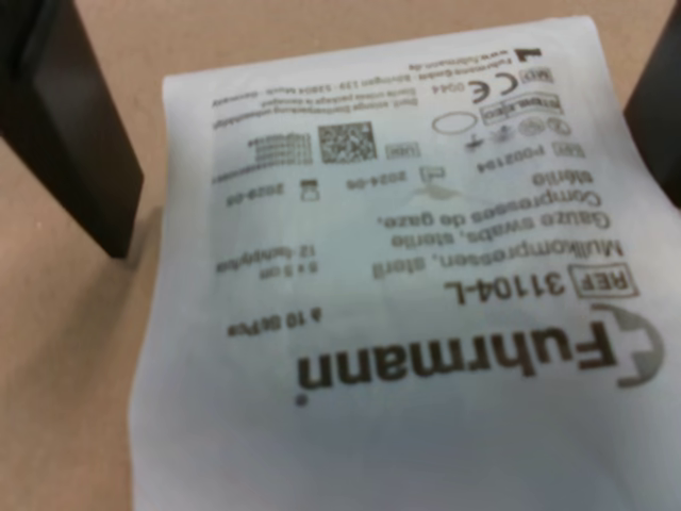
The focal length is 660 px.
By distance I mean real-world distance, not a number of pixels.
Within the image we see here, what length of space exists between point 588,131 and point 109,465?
0.267ft

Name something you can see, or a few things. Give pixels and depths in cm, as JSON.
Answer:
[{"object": "small square white cotton packet", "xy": [395, 287], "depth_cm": 7.7}]

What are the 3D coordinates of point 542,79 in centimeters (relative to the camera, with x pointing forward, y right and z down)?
(10.0, 3.0, -2.6)

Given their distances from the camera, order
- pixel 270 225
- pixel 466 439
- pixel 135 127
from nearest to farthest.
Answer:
pixel 466 439
pixel 270 225
pixel 135 127

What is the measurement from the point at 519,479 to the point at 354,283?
0.028m

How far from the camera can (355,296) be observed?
0.254ft

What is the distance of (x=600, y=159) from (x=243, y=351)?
54 millimetres

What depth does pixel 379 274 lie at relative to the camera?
7.9 centimetres

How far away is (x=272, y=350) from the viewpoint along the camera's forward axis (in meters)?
0.075

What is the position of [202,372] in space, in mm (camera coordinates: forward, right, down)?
(77, -16, 14)

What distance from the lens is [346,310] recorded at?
7.7 cm

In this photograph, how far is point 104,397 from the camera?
3.82 inches

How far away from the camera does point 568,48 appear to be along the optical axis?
105 millimetres

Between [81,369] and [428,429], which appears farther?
[81,369]

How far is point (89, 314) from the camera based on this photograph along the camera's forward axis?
0.106 m

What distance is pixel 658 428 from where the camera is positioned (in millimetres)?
65

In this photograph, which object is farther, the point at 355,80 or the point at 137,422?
the point at 355,80
